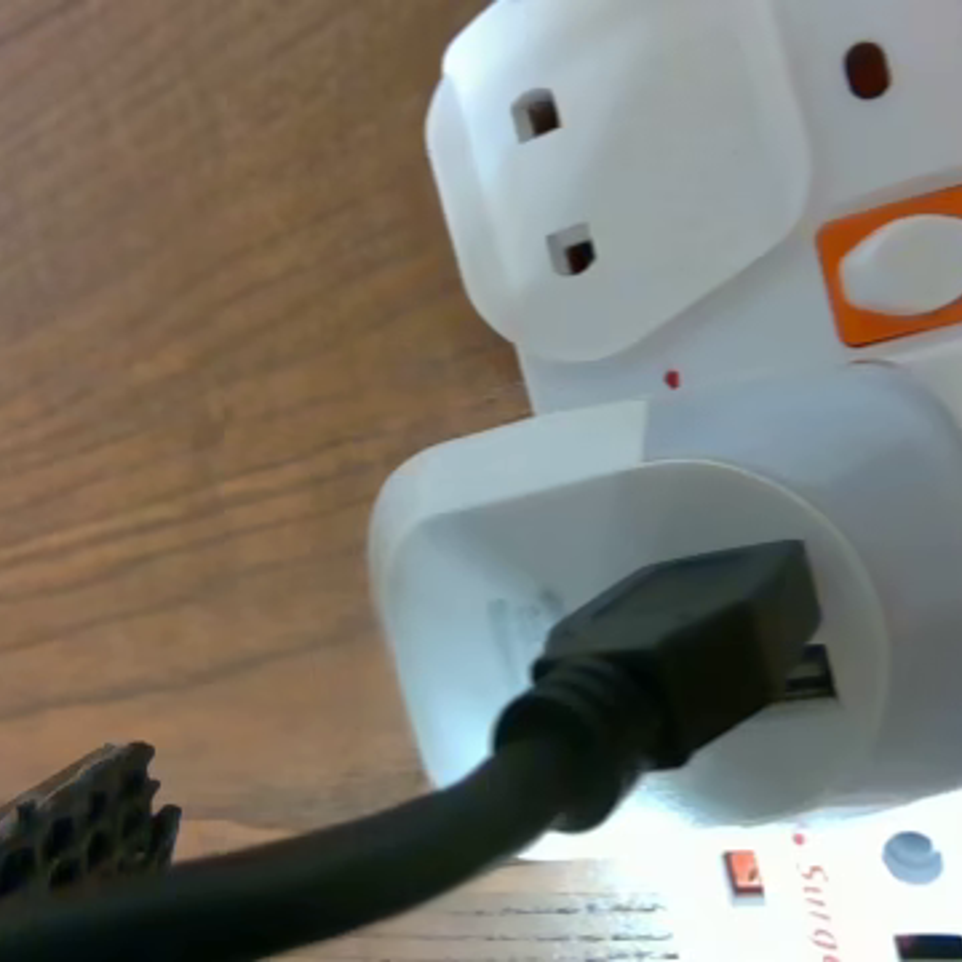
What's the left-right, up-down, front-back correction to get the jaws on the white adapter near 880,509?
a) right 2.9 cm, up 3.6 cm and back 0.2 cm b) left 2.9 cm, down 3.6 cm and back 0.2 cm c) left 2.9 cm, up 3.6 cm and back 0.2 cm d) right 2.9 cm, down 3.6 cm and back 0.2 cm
a) right 2.9 cm, up 3.6 cm and back 0.2 cm
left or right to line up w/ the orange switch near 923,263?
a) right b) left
a) right
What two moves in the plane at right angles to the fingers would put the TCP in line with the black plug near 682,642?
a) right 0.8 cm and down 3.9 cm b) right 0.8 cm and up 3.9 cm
b) right 0.8 cm and up 3.9 cm
